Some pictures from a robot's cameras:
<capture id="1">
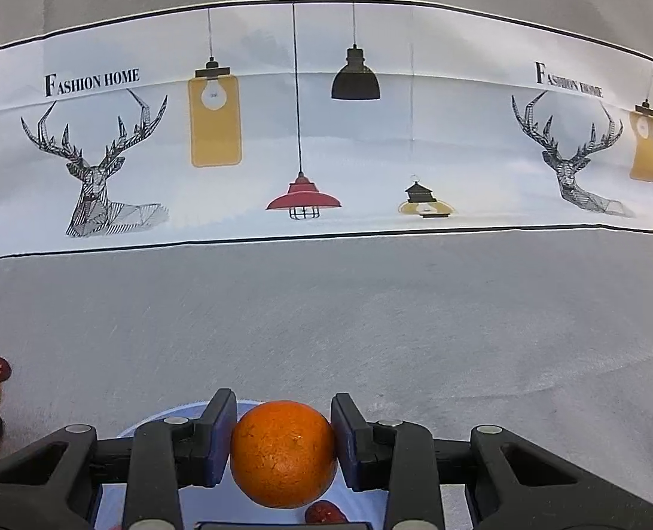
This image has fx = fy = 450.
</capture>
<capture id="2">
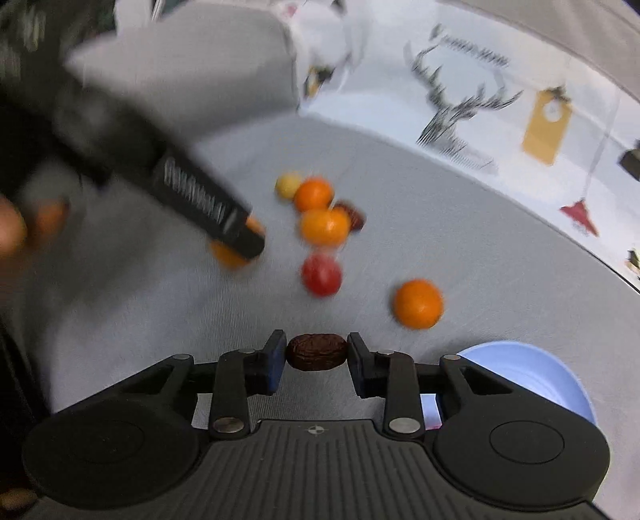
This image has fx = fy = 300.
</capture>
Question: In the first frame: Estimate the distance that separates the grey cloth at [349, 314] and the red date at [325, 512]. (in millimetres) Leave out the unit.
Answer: 189

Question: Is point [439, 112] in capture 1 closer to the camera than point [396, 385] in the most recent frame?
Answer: No

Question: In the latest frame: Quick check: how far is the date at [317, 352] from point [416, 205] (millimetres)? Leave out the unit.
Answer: 229

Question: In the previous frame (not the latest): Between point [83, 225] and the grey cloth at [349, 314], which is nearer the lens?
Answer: grey cloth at [349, 314]

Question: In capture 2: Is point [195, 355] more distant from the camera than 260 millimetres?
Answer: No

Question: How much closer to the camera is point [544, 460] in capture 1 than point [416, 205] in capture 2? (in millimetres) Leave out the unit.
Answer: 225

